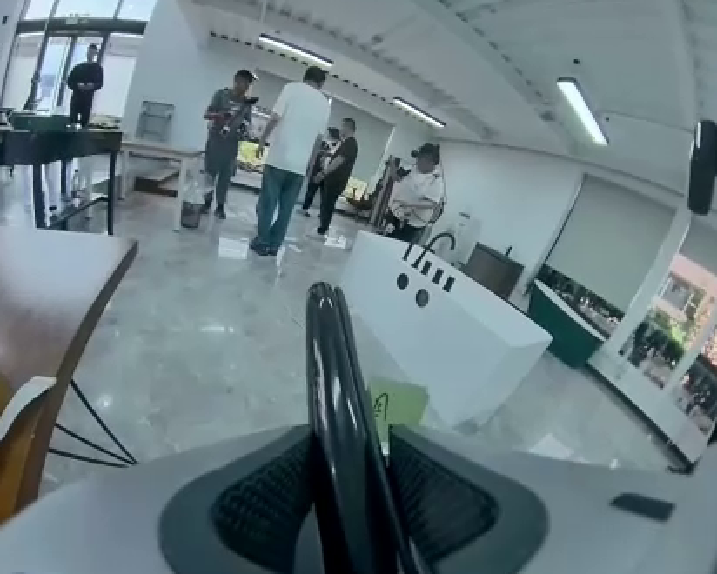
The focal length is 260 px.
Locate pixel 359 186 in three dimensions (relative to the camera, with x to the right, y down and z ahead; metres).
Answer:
(0.028, -2.369, 6.023)

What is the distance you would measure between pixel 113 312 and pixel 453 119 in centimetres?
543.5

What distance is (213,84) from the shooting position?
3996 mm

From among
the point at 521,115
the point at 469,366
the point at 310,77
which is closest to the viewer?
the point at 469,366

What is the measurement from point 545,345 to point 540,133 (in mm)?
3955

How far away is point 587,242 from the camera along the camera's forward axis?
3439mm

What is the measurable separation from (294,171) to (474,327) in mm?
1953

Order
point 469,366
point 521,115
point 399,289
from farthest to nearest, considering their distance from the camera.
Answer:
point 521,115
point 399,289
point 469,366

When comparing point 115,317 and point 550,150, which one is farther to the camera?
point 550,150

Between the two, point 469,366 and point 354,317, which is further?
point 354,317

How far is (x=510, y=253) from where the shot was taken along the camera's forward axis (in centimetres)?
437.5

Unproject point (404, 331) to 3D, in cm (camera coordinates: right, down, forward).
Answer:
(29.3, 28.1, 164.1)

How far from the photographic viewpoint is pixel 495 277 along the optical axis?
4025mm

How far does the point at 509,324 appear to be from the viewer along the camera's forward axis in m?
1.359

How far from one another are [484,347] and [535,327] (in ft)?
2.088

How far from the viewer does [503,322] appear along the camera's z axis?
1345mm

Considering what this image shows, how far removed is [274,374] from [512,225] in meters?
4.764

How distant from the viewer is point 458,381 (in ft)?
4.228

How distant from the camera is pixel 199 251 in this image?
6.755 ft

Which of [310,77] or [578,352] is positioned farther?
[578,352]

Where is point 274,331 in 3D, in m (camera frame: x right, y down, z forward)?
(-0.498, 0.261, 1.494)

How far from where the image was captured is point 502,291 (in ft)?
13.358

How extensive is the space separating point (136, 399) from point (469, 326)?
152.2 centimetres
